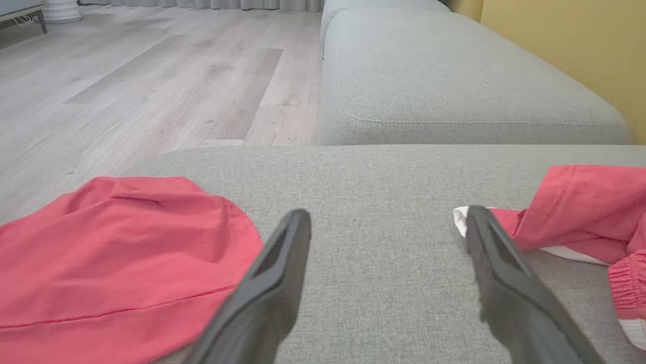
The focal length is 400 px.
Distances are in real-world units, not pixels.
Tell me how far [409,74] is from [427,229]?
19.69 inches

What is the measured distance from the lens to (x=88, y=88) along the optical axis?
179.8 cm

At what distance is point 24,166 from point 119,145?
0.247 m

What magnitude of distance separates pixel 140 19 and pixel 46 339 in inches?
133.78

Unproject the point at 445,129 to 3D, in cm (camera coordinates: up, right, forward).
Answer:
(8.8, 20.3, 63.9)

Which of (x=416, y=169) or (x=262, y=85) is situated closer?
(x=416, y=169)

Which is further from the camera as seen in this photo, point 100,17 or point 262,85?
point 100,17

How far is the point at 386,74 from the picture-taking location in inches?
29.95

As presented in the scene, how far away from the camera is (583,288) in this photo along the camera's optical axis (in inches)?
10.10

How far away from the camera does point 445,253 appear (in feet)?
0.975

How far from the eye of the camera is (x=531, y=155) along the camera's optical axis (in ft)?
1.462

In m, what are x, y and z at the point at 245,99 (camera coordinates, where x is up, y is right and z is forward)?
(0.334, -0.306, 1.692)

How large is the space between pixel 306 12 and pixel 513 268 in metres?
3.808

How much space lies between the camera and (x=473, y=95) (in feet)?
2.234

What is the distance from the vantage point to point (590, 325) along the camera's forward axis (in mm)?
231

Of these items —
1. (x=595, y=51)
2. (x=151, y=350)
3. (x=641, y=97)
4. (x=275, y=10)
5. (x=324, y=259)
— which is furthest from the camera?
(x=275, y=10)

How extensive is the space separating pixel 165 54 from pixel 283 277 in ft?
8.031

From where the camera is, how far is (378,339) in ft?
0.790

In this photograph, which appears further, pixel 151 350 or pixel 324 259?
pixel 324 259

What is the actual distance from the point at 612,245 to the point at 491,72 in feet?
1.870

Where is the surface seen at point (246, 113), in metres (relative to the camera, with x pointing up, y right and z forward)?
(0.260, -0.281, 1.566)

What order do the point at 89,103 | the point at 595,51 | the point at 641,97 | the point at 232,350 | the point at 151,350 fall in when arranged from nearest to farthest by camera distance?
the point at 232,350
the point at 151,350
the point at 641,97
the point at 595,51
the point at 89,103

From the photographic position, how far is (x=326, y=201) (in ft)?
1.212
